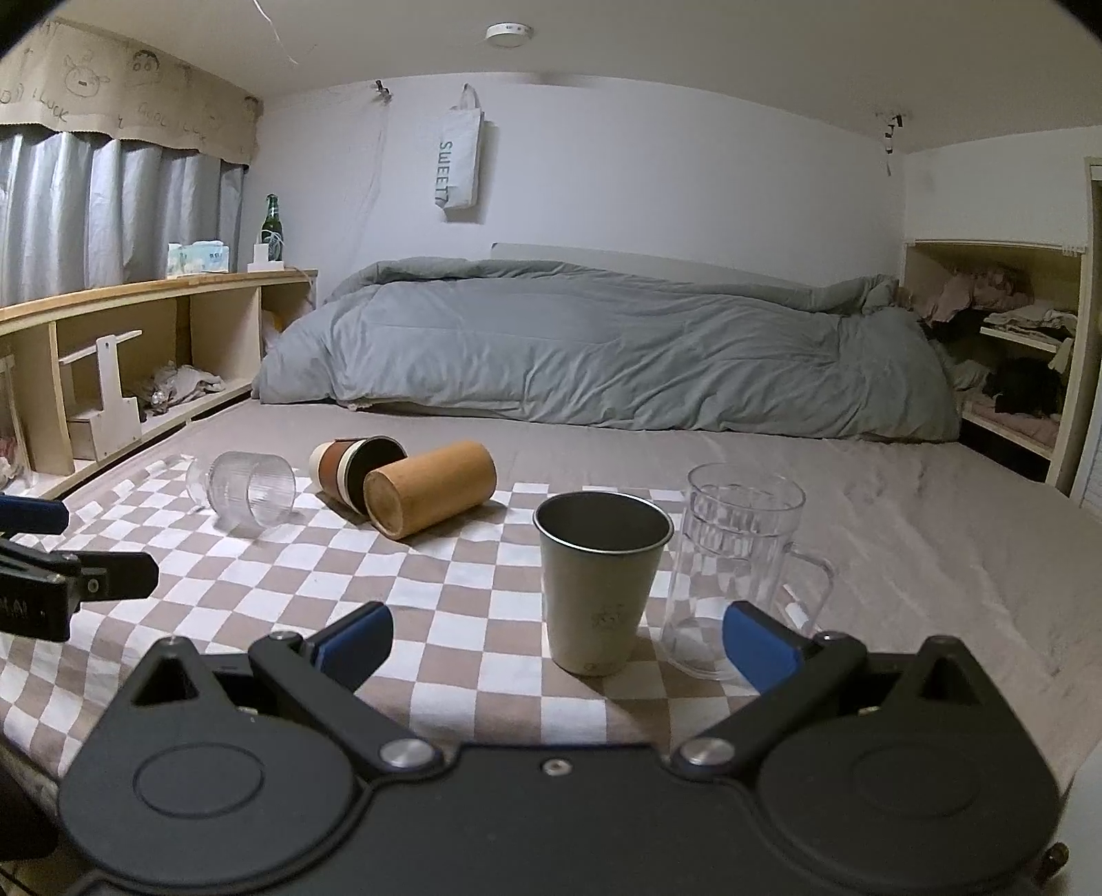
the wooden cup at (414, 493) size along longest axis = 13.2cm.
the wooden cup at (414, 493) width across = 6.5cm.
true distance the wooden cup at (414, 493) to the checkered cloth at (468, 670) = 18.5cm.
camera range to the checkered cloth at (468, 670) = 30.9cm.
the wooden cup at (414, 493)-the grey duvet at (522, 340) closer to camera = The wooden cup.
